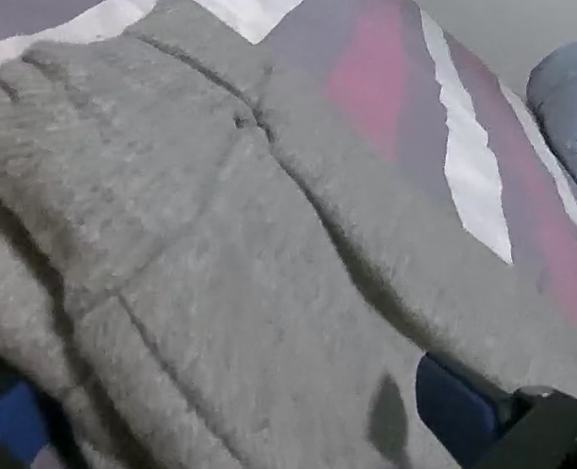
Estimate the distance from the camera to the surface at (273, 25). [inches] -> around 14.7 inches
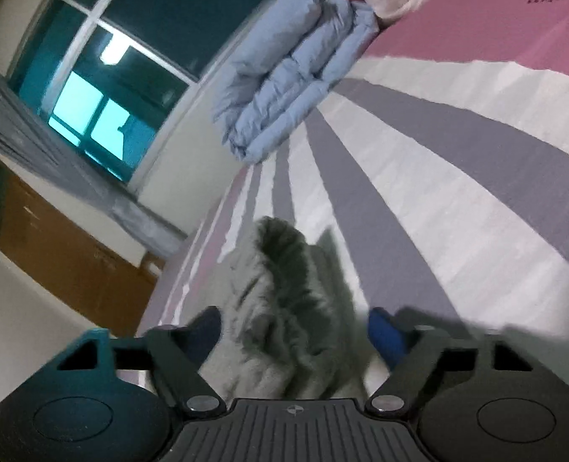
Estimate the distance from the camera to the surface at (192, 54). [inches] -> around 59.7 inches
